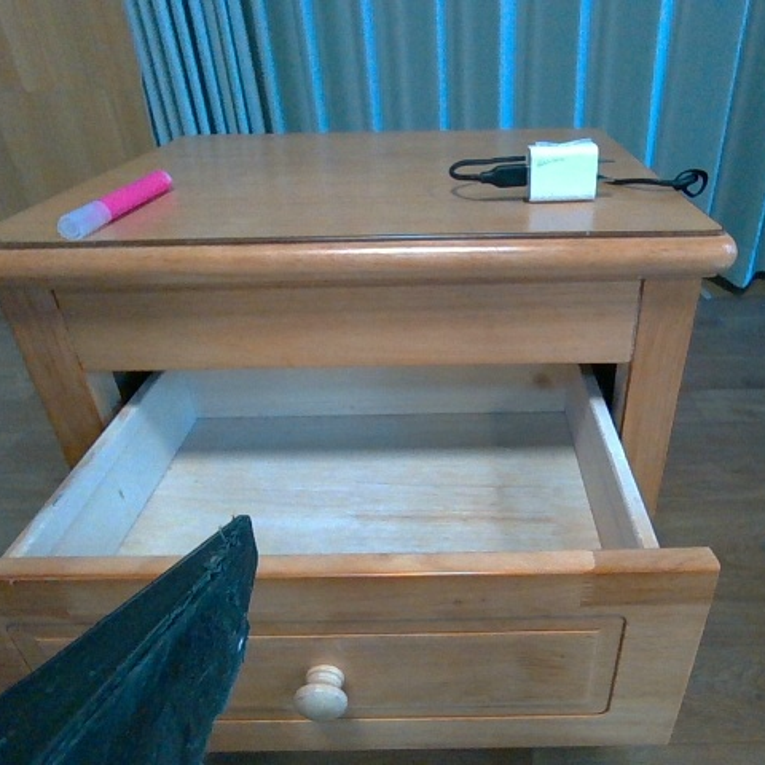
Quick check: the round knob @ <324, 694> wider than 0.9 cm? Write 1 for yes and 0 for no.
1

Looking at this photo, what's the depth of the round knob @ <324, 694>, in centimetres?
29.5 cm

